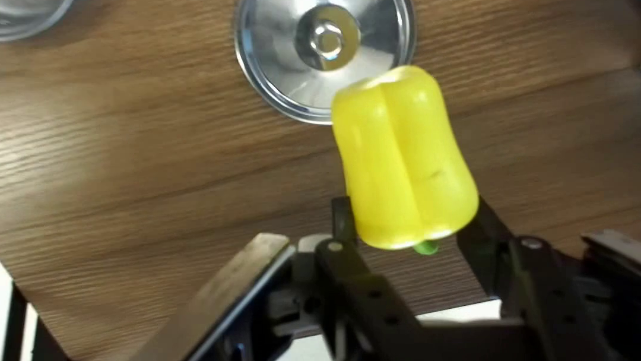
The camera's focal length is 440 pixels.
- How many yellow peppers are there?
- One
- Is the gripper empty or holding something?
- Holding something
- How far away from the viewer does the pepper at <403, 156> sit?
- 14.7 centimetres
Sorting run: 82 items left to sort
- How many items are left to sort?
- 82 items
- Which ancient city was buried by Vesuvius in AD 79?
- Pompeii
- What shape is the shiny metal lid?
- Round
